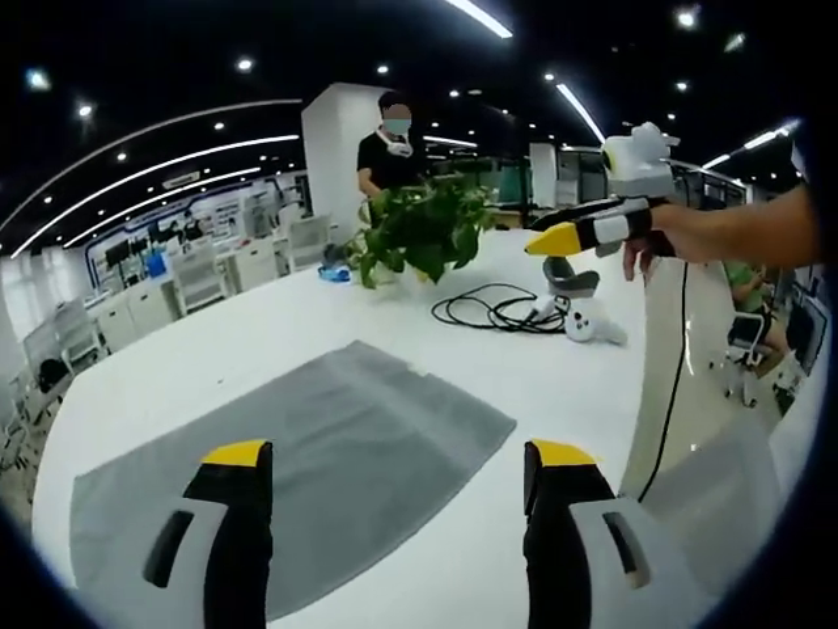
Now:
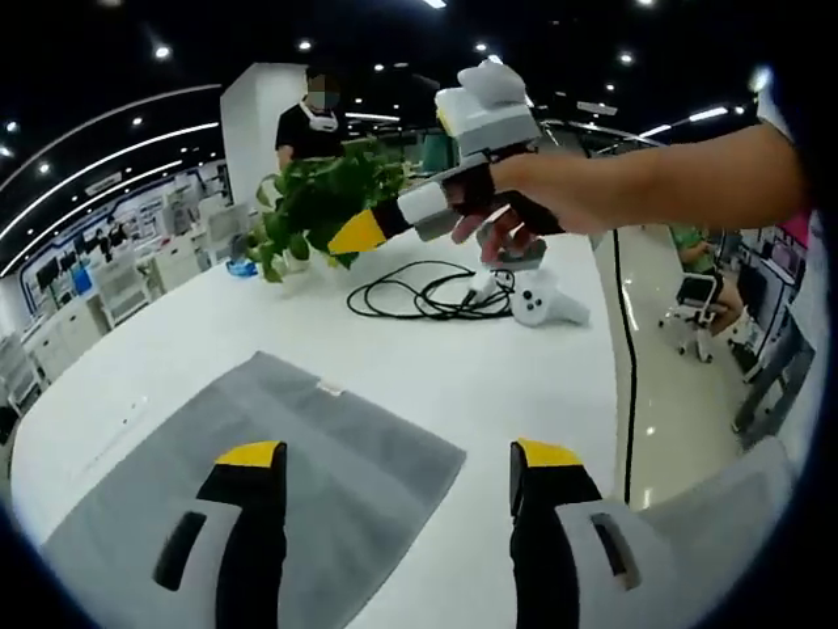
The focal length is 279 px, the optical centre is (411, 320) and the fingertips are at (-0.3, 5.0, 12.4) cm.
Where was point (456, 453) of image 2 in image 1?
[509, 421]
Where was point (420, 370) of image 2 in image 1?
[489, 364]
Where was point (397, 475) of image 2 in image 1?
[464, 431]
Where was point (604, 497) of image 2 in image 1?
[616, 496]
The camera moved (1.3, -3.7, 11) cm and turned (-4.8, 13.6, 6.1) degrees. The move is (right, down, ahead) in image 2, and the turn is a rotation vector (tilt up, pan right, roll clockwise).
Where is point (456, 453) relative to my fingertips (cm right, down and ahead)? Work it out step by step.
Same point in image 1: (509, 421)
Lens distortion: small
With the camera's turn undone = (509, 421) rotated by (4.8, -13.6, -6.1) degrees = (446, 384)
Shift in y = 384 − 453 = -69 px
Pixels from centre = 384 − 320 = 64 px
Depth = (focal length × move down − pixels from centre × move ahead) ÷ shift = (279 × (-3.7) − 64 × 11) ÷ (-69) = (-1032.3 − 704) ÷ (-69) = -1736.3 ÷ (-69) = 25.2 cm
Right of the camera ≈ 4.5 cm
Down from the camera ≈ 13.3 cm
Offset = (right, down, depth) − fingertips = (4.5, 13.3, 25.2) − (-0.3, 5.0, 12.4) = (4.8, 8.3, 12.8) cm
Between the fingers? no
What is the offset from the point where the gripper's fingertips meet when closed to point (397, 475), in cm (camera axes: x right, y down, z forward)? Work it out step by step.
Same point in image 1: (464, 431)
Lens distortion: too large to triangulate
Depth by eye ≈ 23.0 cm
Right of the camera ≈ -1.3 cm
Down from the camera ≈ 14.4 cm
Offset = (right, down, depth) − fingertips = (-1.3, 14.4, 23.0) − (-0.3, 5.0, 12.4) = (-1.0, 9.4, 10.6) cm
Between the fingers? no
